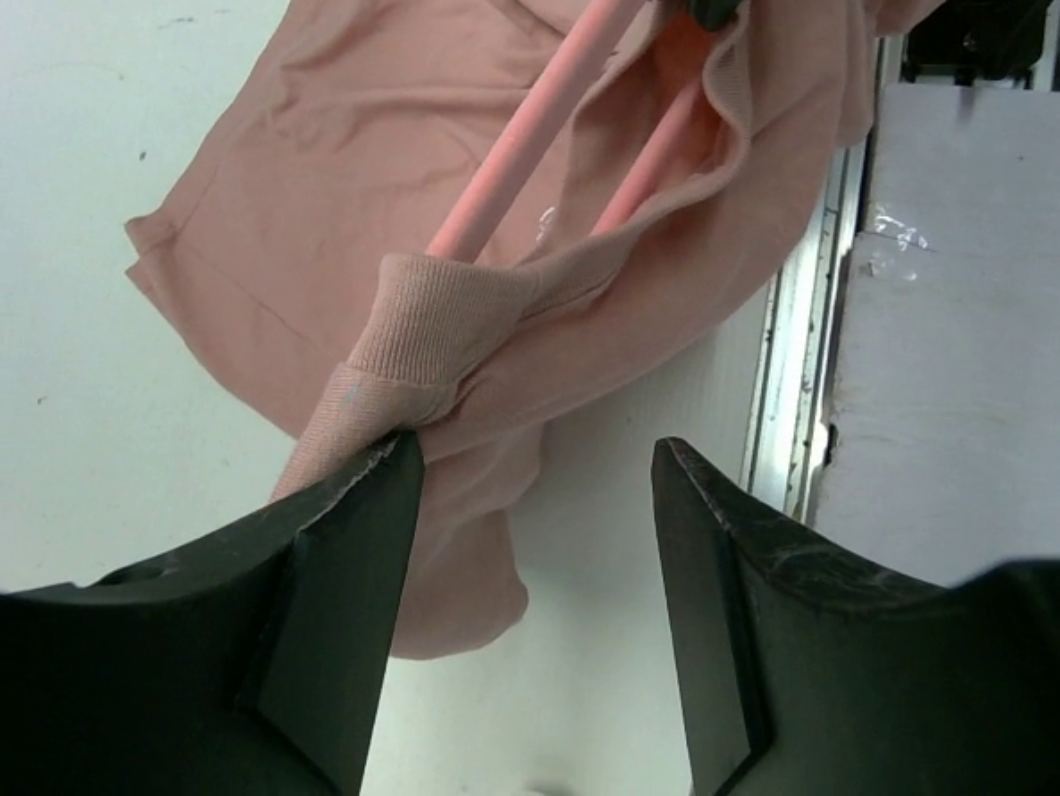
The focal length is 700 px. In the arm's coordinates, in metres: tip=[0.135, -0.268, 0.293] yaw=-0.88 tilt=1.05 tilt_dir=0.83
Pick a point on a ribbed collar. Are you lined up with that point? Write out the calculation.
Ribbed collar: pixel (420, 322)
Spot straight below the gripper: (664, 469)
Error right in the image ≈ -0.016 m
Error up in the image ≈ 0.024 m
Image right, in the arm's axes = (cos(yaw), sin(yaw)) = (cos(-0.88), sin(-0.88)) = (0.637, -0.771)
Image up, in the arm's axes = (-sin(yaw), cos(yaw)) = (0.771, 0.637)
Move = error right × image right + error up × image up = -0.016 × (0.637, -0.771) + 0.024 × (0.771, 0.637) = (0.008, 0.028) m
Target = tip + move = (0.135, -0.268) + (0.008, 0.028) = (0.143, -0.240) m
Distance to move = √(0.008² + 0.028²) = 0.029 m
Lined up (within 0.02 m)? 0.029 ≥ 0.02, so no
